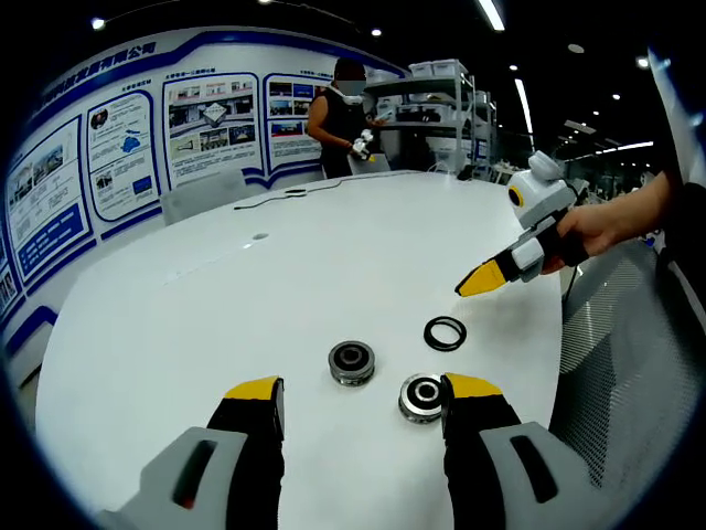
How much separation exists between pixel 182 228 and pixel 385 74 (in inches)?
112.32

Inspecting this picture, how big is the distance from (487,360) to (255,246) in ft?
1.532

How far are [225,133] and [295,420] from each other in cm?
231.1

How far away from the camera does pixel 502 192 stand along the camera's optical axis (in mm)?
1057

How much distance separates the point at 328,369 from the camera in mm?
208

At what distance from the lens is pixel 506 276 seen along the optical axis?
0.210m

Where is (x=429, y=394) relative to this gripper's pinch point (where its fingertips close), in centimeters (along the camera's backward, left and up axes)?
(-4.3, -5.1, -3.8)

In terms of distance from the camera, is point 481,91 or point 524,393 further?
point 481,91

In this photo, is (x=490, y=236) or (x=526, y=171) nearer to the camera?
(x=526, y=171)

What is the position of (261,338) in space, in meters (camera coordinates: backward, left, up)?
(-0.241, 0.110, -0.076)

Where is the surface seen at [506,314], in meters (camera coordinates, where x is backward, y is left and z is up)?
(-0.259, -0.193, -0.056)

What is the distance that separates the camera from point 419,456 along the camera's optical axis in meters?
0.129

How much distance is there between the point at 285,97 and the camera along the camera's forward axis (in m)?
1.854

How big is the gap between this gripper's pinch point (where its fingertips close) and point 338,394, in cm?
8.6

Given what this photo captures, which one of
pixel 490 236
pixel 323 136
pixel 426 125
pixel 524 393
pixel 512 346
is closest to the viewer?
pixel 524 393

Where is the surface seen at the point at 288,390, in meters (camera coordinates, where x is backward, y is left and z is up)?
(-0.185, 0.064, -0.108)

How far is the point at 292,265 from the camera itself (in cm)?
38.8

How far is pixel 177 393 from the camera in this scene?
6.31 inches

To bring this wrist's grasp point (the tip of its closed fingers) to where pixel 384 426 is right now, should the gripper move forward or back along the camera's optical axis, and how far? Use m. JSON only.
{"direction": "forward", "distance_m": 0.039}

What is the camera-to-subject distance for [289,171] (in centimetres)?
230.9

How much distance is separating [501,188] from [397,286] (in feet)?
4.248

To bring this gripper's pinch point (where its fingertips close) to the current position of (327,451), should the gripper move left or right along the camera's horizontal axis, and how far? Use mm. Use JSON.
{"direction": "left", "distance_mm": 28}

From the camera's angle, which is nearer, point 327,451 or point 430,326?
point 327,451

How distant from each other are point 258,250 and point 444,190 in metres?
0.851

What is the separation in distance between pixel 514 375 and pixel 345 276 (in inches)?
10.45

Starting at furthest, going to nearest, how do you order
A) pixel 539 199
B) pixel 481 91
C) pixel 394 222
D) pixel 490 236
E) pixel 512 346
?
pixel 481 91
pixel 394 222
pixel 490 236
pixel 512 346
pixel 539 199

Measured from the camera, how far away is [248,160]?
1907 millimetres
